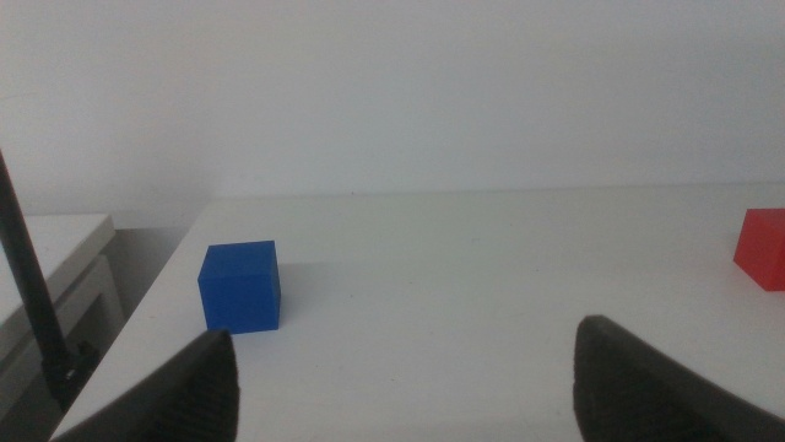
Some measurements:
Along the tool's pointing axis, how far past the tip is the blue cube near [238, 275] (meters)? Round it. ~0.26 m
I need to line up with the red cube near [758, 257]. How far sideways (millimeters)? 298 mm to the right
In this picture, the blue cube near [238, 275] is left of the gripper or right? Left
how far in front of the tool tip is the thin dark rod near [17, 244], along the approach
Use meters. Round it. ~0.27 m
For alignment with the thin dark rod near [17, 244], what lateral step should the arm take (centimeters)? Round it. 27 cm to the left
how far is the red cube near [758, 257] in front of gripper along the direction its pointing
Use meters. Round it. ~0.31 m
